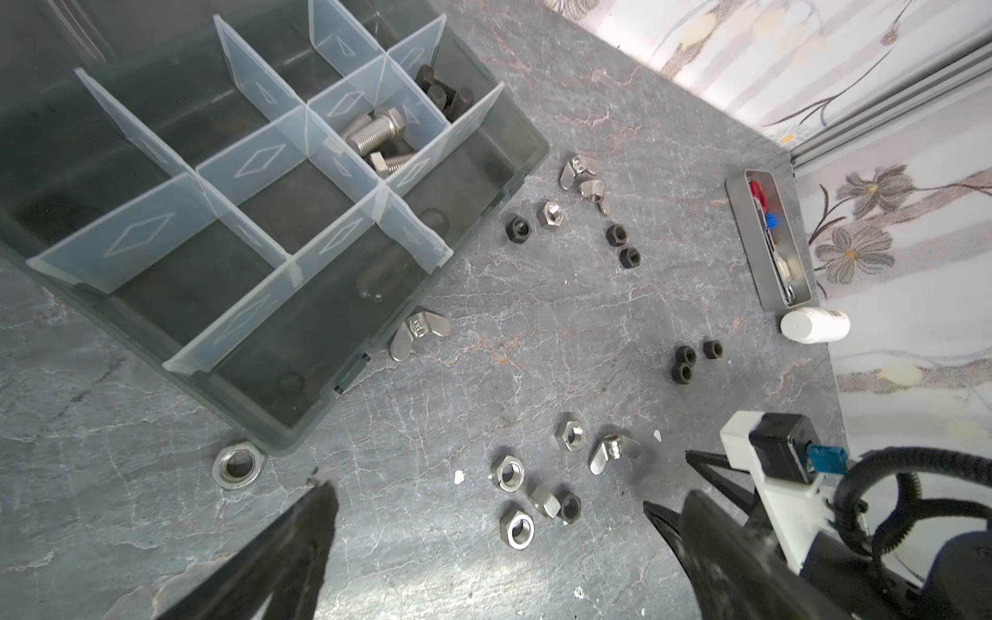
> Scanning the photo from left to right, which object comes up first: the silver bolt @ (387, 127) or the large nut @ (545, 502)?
the silver bolt
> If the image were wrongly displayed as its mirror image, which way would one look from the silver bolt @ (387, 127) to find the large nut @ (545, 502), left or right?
left
